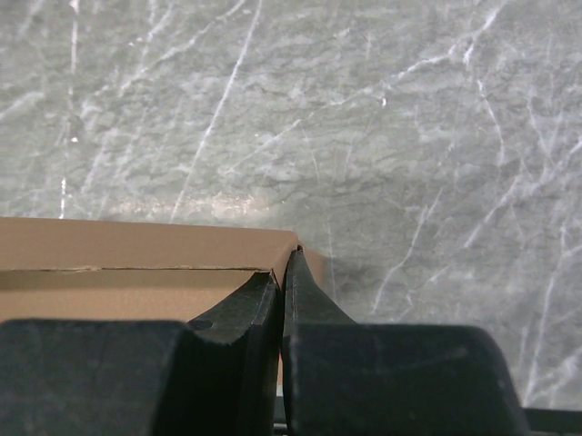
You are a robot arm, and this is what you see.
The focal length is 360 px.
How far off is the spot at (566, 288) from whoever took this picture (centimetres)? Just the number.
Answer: 31.1
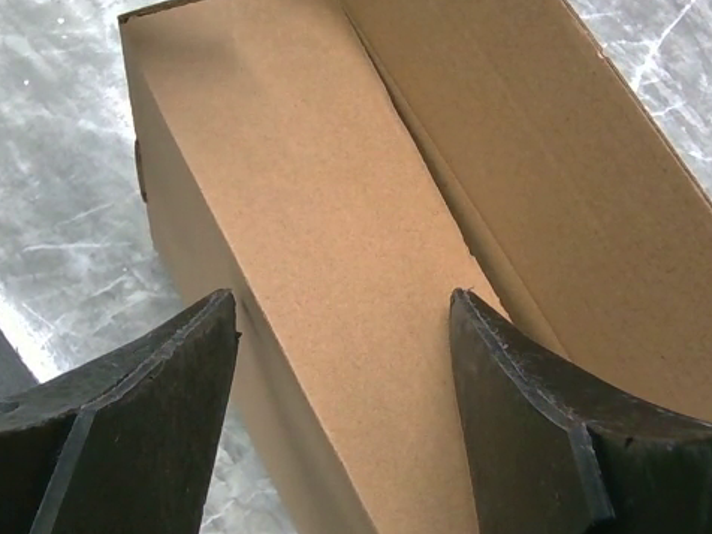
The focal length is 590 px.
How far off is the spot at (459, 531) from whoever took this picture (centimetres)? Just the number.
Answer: 13.4
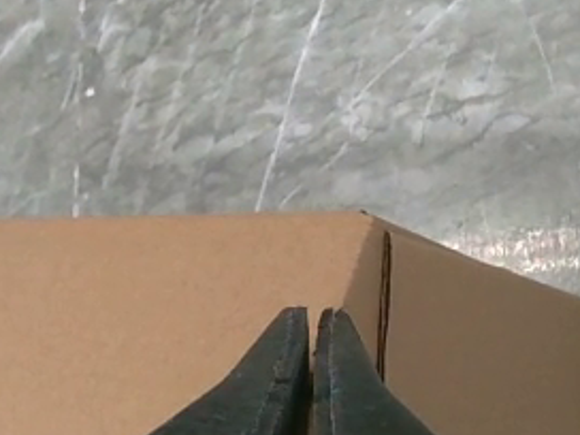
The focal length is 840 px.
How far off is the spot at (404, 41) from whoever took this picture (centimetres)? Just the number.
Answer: 38.3
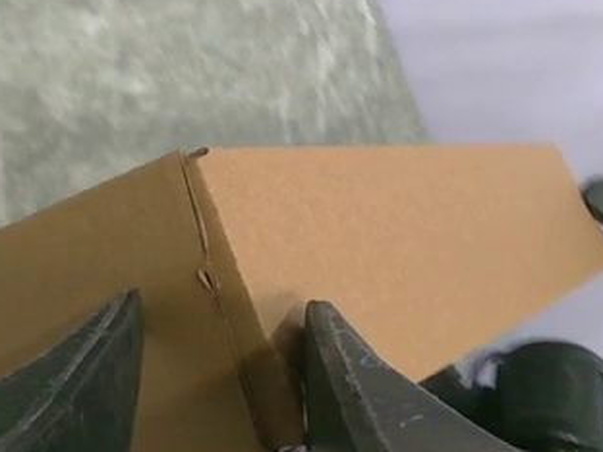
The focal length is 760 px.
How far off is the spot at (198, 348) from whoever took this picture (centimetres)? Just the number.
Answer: 14.3
